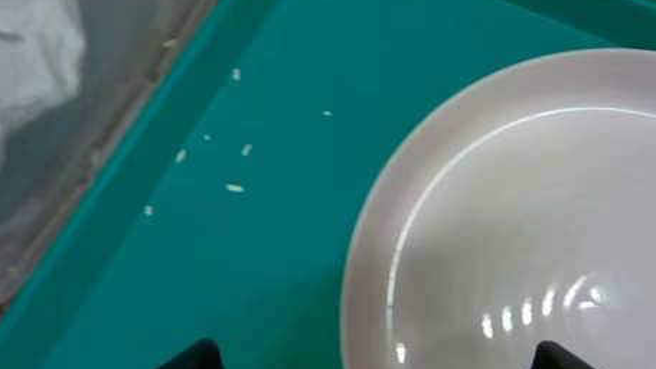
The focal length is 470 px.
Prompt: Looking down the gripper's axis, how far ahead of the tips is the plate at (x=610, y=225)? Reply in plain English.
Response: It's 8.0 cm.

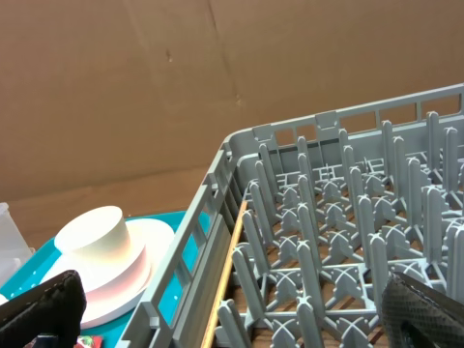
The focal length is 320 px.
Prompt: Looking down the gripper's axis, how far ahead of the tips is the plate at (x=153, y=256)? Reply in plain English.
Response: It's 23.9 cm.

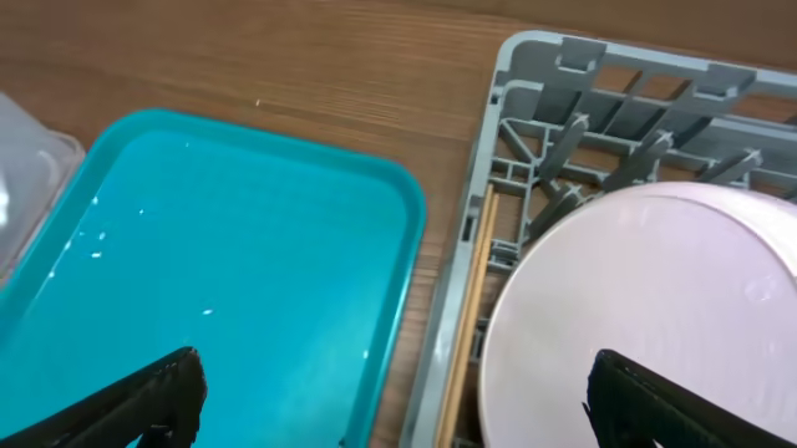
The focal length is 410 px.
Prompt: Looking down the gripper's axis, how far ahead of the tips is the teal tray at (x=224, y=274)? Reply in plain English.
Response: It's 20.4 cm.

